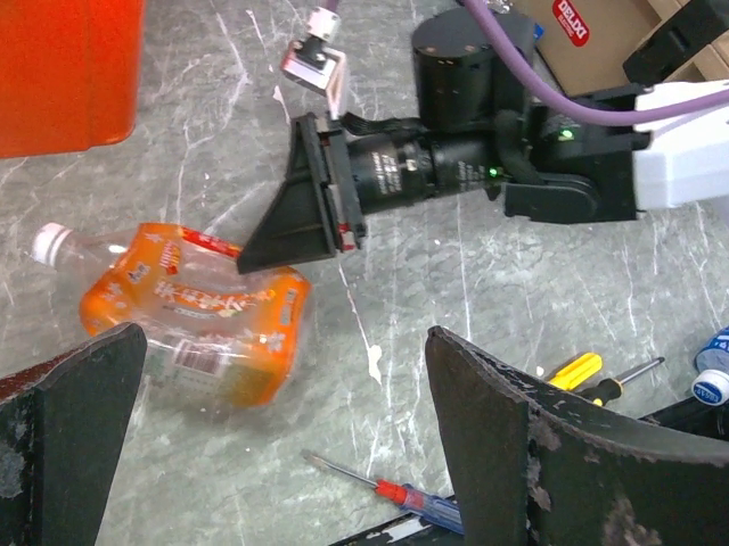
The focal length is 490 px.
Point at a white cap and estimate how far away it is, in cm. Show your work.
Position in the image: (712, 389)
Edge pixels: (700, 401), (727, 373)
Span in the image = √((727 − 700)² + (401 − 373)²) = 39 px
Real span ≈ 3.7 cm
Distance from the camera = focal length × real span / span in the image = 490 × 3.7 / 39 = 46.5 cm
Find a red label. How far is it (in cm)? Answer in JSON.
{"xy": [578, 23], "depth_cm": 63.2}
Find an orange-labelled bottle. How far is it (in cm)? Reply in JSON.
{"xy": [222, 319], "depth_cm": 33.3}
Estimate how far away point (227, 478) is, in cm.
35.4
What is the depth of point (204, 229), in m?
0.430
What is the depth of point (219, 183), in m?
0.453
